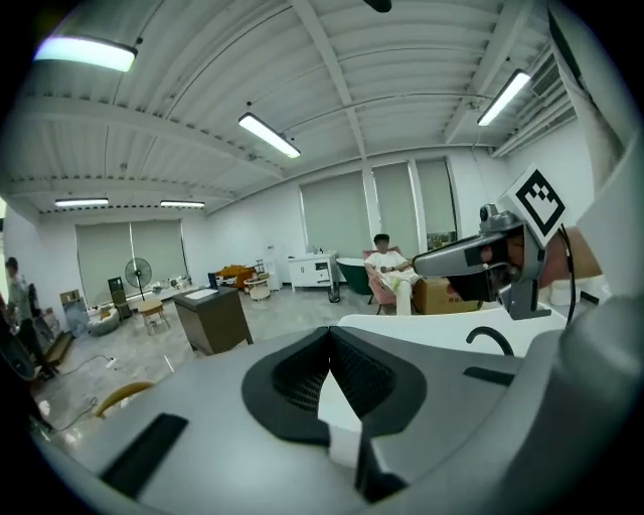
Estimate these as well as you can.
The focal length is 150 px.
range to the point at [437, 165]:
2.53 metres
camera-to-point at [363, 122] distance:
1.89 metres
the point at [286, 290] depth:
3.58 metres
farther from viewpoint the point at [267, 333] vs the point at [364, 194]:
The point at [364, 194]
